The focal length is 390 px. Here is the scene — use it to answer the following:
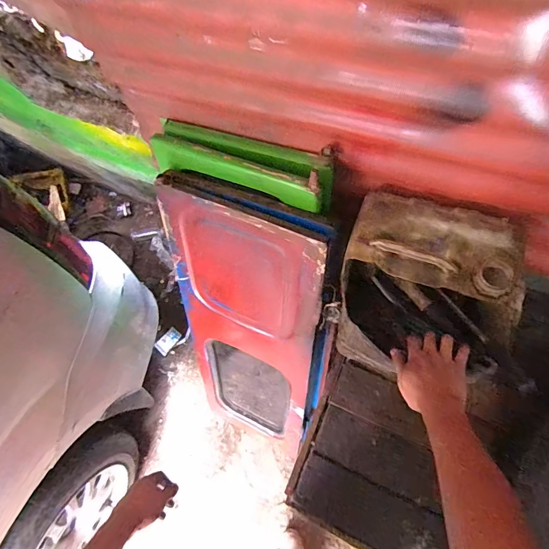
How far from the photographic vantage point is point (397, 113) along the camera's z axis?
1.894ft

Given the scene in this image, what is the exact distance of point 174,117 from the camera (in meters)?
0.79

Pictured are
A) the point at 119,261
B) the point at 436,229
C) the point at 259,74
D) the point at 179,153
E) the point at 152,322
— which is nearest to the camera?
the point at 259,74

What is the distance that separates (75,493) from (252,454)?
0.57 metres

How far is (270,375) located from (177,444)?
475 mm

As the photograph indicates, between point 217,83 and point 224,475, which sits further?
point 224,475

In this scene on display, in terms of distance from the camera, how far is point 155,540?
1414 mm

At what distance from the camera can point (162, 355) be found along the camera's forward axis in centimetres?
162.4

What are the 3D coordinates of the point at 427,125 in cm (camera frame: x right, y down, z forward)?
(23.1, -22.5, 57.6)

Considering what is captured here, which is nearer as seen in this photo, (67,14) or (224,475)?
(67,14)

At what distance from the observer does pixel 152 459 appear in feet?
4.99

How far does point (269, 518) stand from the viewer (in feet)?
4.43

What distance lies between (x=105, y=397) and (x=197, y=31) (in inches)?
38.84

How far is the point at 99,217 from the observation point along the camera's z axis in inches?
76.81

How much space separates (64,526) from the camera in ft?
3.74

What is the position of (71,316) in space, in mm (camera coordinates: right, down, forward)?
(-480, 98, 955)

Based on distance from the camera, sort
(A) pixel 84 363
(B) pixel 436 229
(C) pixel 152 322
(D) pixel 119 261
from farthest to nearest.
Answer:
(C) pixel 152 322, (D) pixel 119 261, (A) pixel 84 363, (B) pixel 436 229

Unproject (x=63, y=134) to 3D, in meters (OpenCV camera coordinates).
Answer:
(-0.831, -0.554, 1.551)

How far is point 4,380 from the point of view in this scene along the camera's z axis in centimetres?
83.8

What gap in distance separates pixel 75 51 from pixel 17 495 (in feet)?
3.52

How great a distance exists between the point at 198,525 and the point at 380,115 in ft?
4.74

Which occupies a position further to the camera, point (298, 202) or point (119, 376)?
point (119, 376)

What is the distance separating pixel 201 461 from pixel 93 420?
52.6 cm
